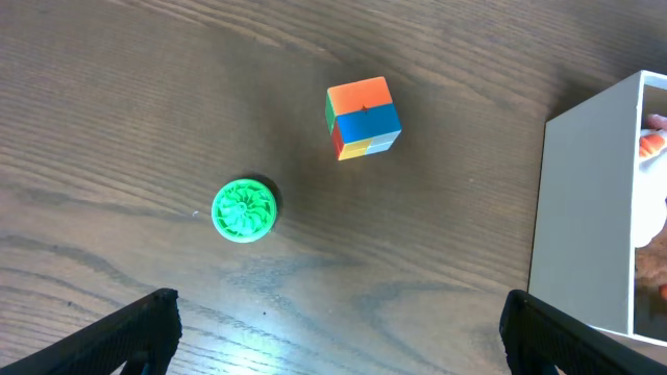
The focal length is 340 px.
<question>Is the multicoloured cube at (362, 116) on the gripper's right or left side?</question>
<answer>right</answer>
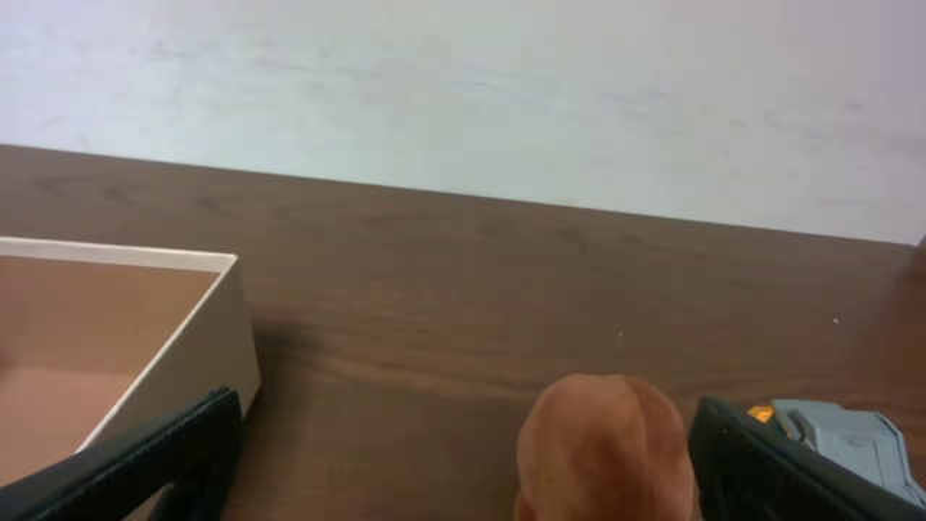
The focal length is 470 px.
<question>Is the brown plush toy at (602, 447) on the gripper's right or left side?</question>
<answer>right</answer>
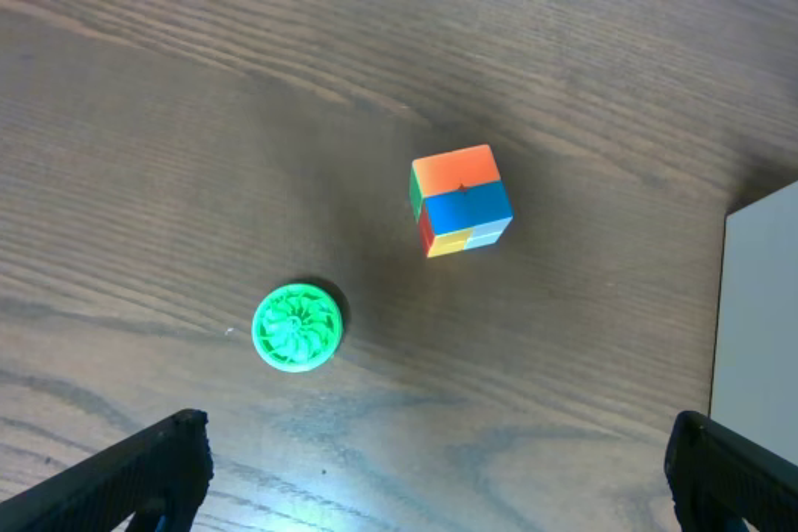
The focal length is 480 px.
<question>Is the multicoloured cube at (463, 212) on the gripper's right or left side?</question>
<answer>right</answer>
